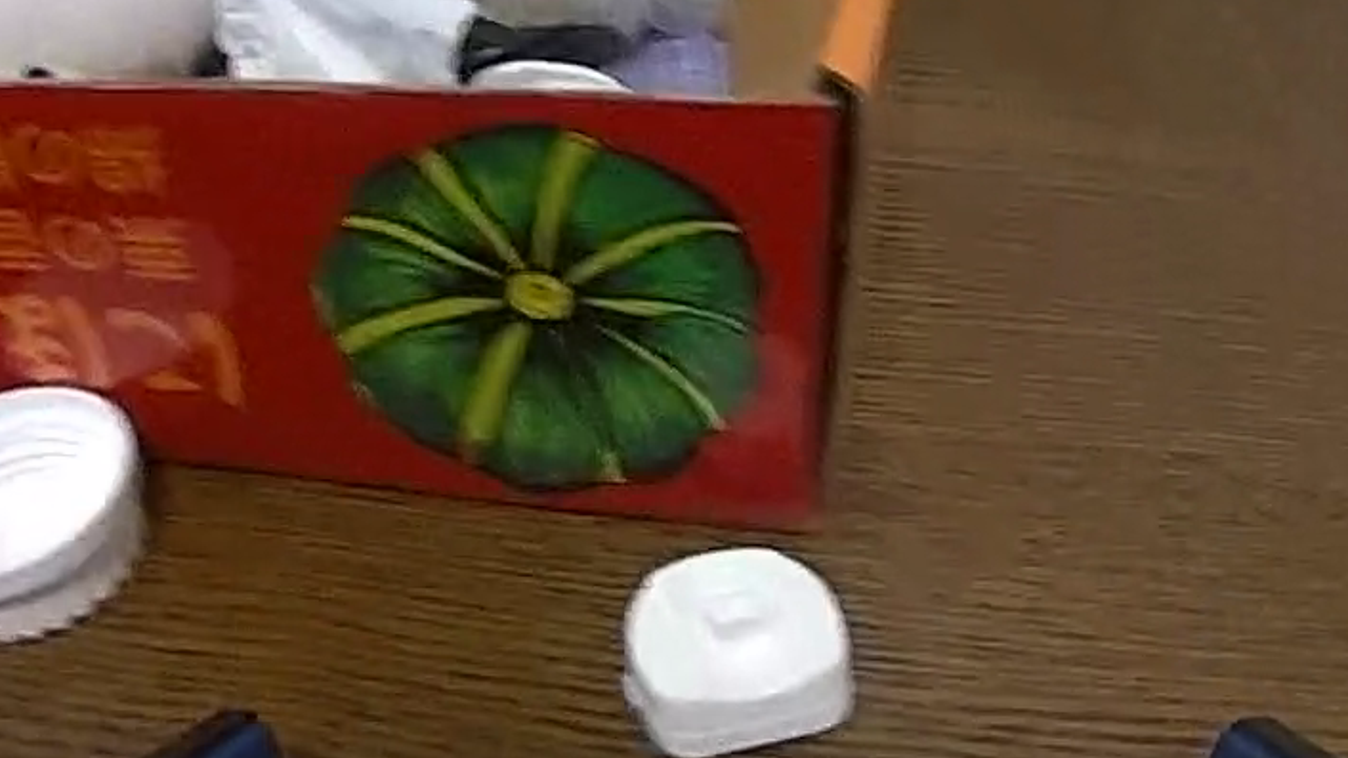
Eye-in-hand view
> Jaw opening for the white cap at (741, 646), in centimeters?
Just about 2.8 cm.
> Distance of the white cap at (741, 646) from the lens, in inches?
I'd say 6.9 in.
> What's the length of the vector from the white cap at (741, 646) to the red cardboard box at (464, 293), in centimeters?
Somewhere around 5.7 cm.
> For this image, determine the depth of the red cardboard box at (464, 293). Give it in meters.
Estimated at 0.178 m.
